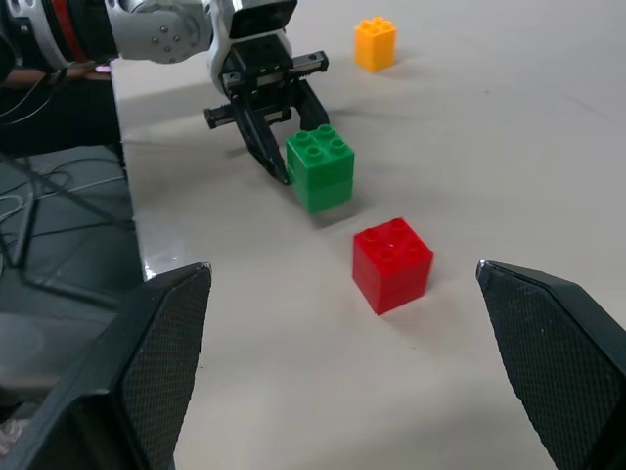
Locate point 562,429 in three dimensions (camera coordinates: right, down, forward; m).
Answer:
(0.046, 0.035, 0.069)

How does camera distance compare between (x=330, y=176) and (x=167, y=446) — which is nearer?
(x=167, y=446)

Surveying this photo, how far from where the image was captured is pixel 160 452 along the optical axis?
0.067 m

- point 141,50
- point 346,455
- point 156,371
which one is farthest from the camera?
point 141,50

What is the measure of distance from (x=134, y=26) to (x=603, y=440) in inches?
13.40

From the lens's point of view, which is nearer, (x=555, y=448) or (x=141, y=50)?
(x=555, y=448)

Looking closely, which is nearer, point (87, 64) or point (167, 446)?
point (167, 446)

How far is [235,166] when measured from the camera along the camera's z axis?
0.987 ft

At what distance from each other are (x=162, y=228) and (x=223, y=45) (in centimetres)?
13.8

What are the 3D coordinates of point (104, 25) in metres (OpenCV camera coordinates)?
(-0.150, -0.153, 0.279)

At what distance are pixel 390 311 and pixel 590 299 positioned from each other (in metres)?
0.139

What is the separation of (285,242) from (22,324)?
0.998 feet

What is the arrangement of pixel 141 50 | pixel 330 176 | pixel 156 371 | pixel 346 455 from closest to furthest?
pixel 156 371
pixel 346 455
pixel 330 176
pixel 141 50

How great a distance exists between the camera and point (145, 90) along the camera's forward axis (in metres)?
0.401

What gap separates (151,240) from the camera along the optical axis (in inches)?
10.23

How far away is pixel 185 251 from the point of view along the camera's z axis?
25.1 centimetres

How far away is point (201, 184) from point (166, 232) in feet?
0.160

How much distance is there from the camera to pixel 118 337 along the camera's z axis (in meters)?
0.062

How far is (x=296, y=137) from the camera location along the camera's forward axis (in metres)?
0.228

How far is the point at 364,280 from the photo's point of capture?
209mm

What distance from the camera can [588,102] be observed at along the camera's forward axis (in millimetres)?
328

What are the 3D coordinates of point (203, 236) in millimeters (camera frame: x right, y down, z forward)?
(-70, 1, 258)

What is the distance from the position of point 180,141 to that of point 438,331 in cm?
25.8
